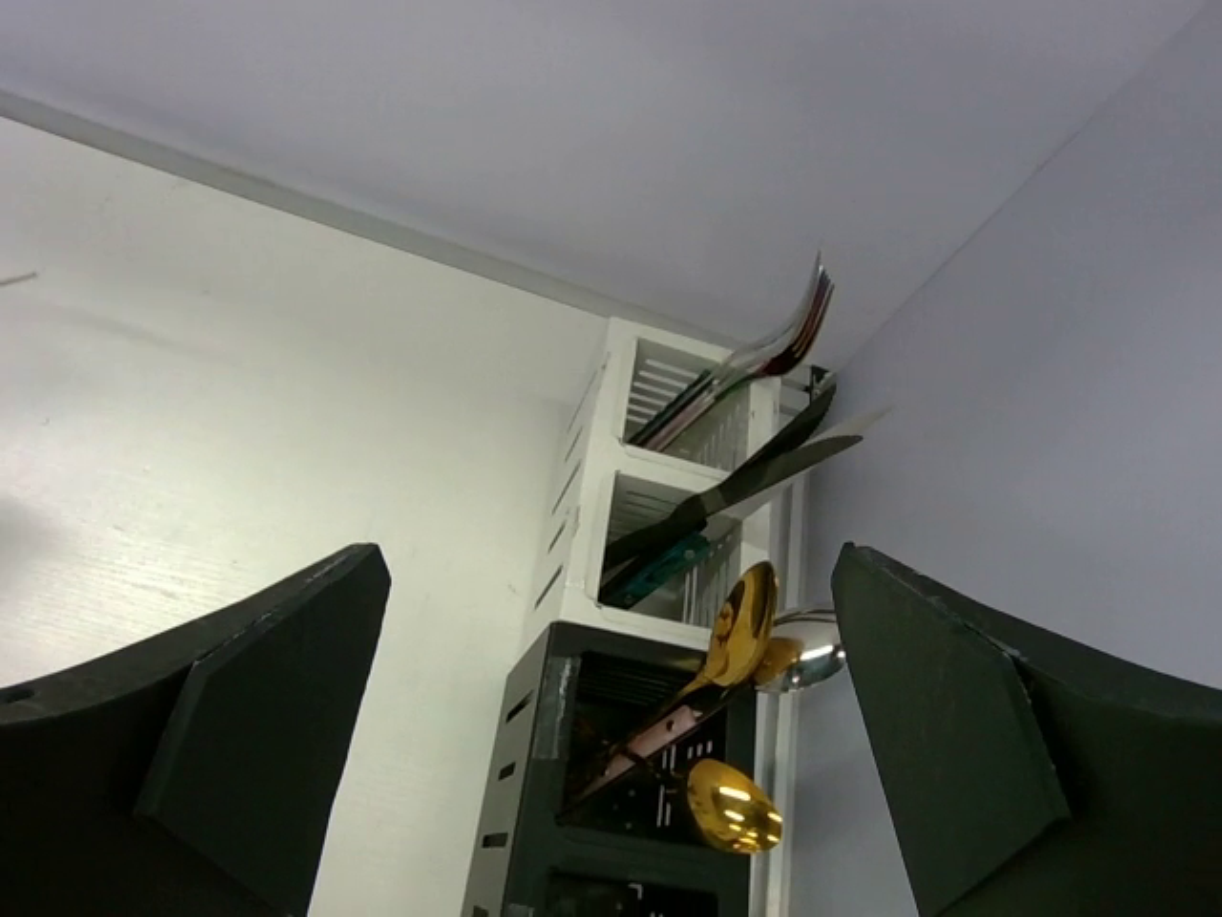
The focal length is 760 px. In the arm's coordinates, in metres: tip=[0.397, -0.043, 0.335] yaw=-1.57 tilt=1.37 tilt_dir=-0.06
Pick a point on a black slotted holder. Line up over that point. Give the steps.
Black slotted holder: pixel (526, 767)
Spot straight below the gripper: (435, 764)
Error right in the image ≈ 0.027 m
Error up in the image ≈ -0.014 m
Image right, in the arm's axes = (cos(yaw), sin(yaw)) = (cos(-1.57), sin(-1.57)) = (0.001, -1.000)
Image up, in the arm's axes = (-sin(yaw), cos(yaw)) = (1.000, 0.001)
Move = error right × image right + error up × image up = 0.027 × (0.001, -1.000) + (-0.014) × (1.000, 0.001) = (-0.014, -0.027) m
Goal = tip + move = (0.397, -0.043) + (-0.014, -0.027) = (0.383, -0.070) m
Distance to move = √((-0.014)² + (-0.027)²) = 0.030 m
Lined up to begin with (within 0.02 m)? 0.030 ≥ 0.02, so no
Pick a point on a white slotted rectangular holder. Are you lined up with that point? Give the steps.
White slotted rectangular holder: pixel (650, 411)
Spot straight below the gripper: (435, 764)
Error right in the image ≈ 0.108 m
Error up in the image ≈ 0.213 m
Image right, in the arm's axes = (cos(yaw), sin(yaw)) = (cos(-1.57), sin(-1.57)) = (0.001, -1.000)
Image up, in the arm's axes = (-sin(yaw), cos(yaw)) = (1.000, 0.001)
Move = error right × image right + error up × image up = 0.108 × (0.001, -1.000) + 0.213 × (1.000, 0.001) = (0.213, -0.108) m
Goal = tip + move = (0.397, -0.043) + (0.213, -0.108) = (0.610, -0.151) m
Distance to move = √(0.213² + (-0.108)²) = 0.239 m
Lined up (within 0.02 m)? 0.239 ≥ 0.02, so no
